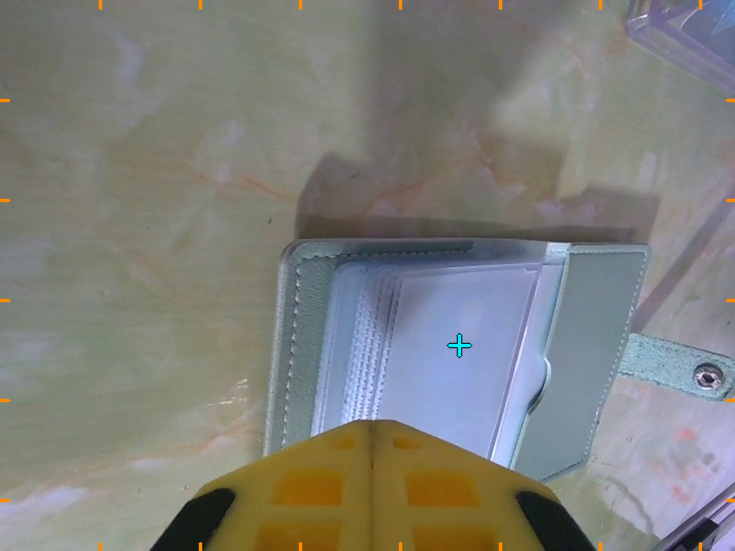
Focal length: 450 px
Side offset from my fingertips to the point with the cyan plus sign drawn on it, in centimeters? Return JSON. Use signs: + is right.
{"right_cm": 2}
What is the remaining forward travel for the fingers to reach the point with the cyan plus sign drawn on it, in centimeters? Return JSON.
{"answer_cm": 3}
